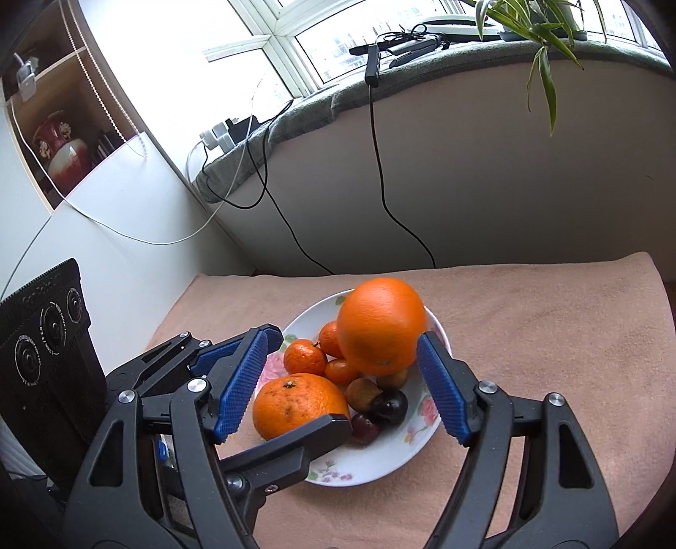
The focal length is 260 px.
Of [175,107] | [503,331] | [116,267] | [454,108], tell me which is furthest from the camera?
[175,107]

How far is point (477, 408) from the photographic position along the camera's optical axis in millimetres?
65

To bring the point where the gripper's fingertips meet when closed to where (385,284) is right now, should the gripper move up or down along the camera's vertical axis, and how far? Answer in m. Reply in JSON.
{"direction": "up", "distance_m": 0.025}

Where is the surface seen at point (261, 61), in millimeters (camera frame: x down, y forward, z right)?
(-875, 812, -332)

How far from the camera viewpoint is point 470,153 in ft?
0.908

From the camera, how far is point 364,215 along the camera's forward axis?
416 millimetres

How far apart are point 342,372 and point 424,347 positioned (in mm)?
122

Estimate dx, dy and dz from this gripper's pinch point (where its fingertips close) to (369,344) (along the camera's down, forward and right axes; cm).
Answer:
(1.2, 2.6, 1.7)

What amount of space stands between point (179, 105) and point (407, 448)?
0.822 metres

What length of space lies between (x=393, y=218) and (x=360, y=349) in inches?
10.96

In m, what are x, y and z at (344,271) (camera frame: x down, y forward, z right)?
(0.010, 0.554, 0.010)

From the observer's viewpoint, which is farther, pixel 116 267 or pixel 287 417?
pixel 116 267

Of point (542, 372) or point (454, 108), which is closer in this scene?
point (542, 372)

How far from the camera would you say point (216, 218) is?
24.76 inches

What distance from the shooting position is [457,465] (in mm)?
127

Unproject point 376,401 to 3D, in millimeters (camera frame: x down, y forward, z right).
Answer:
(97, 169, 27)

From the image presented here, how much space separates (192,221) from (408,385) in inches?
24.71

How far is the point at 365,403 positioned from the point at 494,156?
310 millimetres

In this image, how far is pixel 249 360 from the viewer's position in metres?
0.094

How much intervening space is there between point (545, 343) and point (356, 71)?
1127 mm

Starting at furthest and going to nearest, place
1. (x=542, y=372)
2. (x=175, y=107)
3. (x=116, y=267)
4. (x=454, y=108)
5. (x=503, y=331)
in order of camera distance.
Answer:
(x=175, y=107) > (x=116, y=267) > (x=454, y=108) > (x=503, y=331) > (x=542, y=372)

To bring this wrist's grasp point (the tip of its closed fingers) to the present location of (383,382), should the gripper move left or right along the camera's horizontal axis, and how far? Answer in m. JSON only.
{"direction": "right", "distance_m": 0.032}

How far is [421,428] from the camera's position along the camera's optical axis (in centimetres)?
14.0

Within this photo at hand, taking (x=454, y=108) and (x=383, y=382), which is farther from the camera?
(x=454, y=108)

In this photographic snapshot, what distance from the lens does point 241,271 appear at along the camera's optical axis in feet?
2.329

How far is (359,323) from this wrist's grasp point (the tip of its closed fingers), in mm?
33

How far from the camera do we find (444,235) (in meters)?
0.383
